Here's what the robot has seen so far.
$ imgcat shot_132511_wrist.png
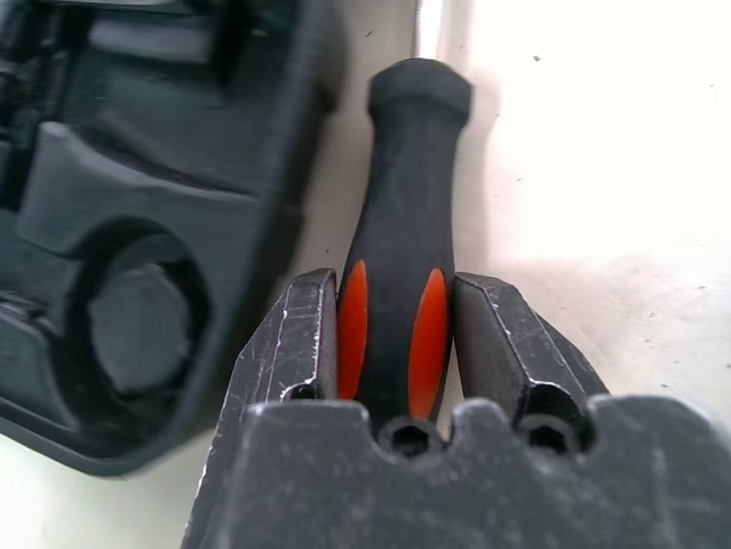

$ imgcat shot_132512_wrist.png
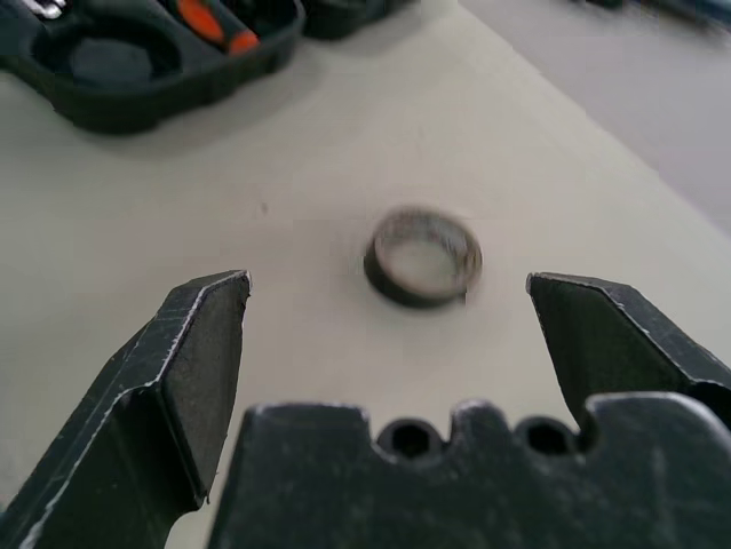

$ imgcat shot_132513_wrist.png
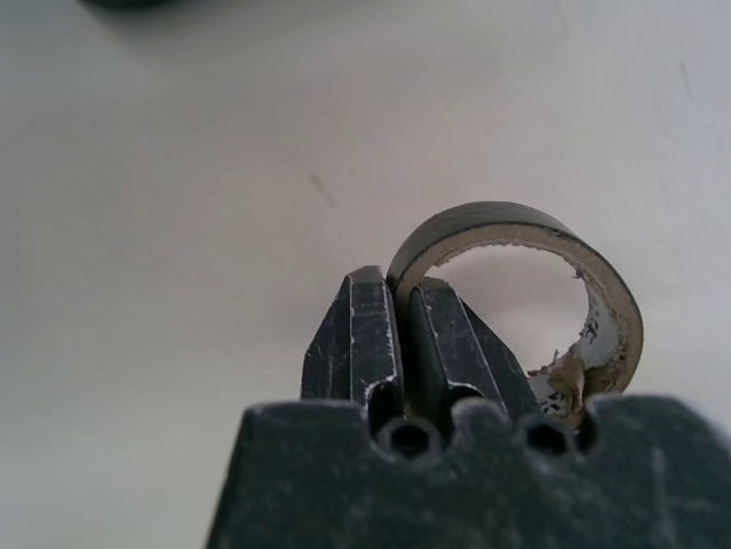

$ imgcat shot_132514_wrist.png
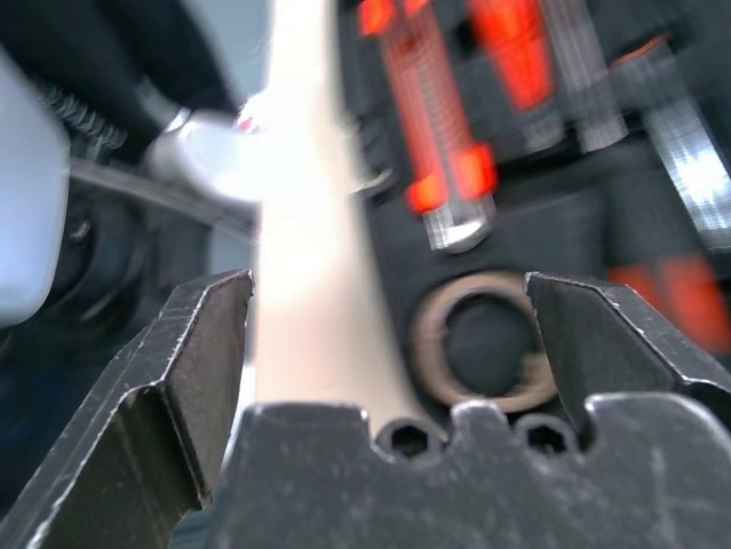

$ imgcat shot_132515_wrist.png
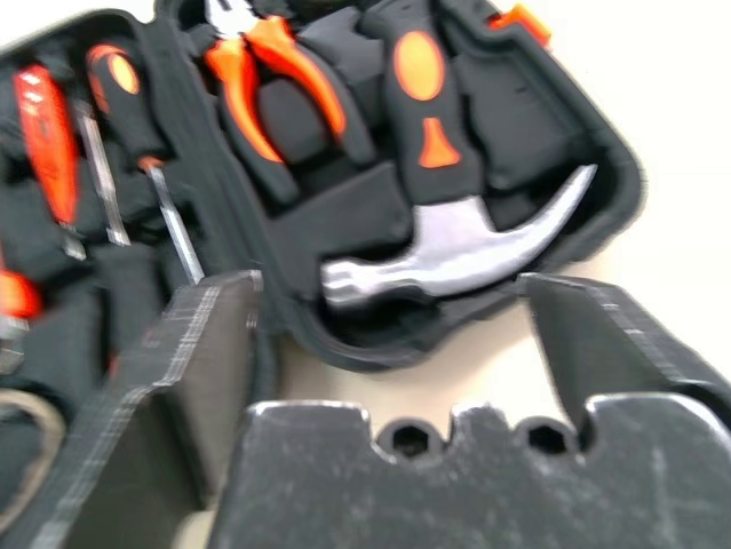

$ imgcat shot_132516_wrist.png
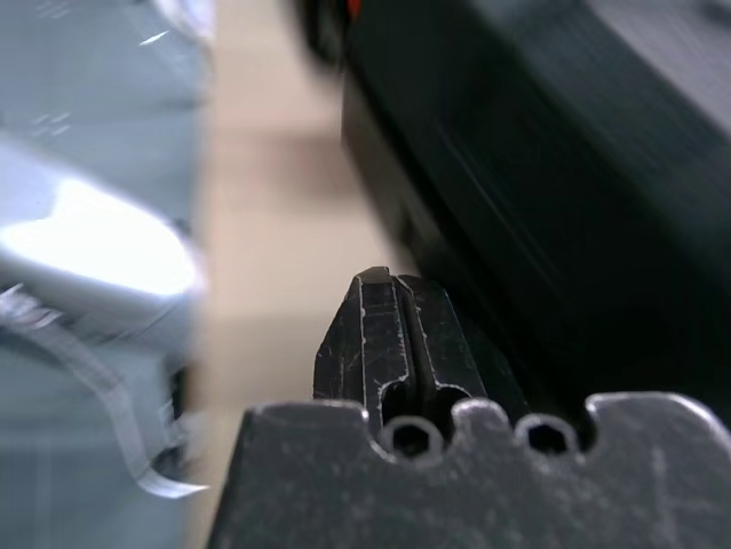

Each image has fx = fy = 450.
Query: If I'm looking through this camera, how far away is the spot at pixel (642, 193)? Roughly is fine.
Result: 7 centimeters
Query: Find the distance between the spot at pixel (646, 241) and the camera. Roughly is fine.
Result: 7 centimeters
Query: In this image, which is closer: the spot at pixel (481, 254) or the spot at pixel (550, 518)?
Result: the spot at pixel (550, 518)
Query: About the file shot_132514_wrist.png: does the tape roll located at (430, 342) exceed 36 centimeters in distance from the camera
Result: nope
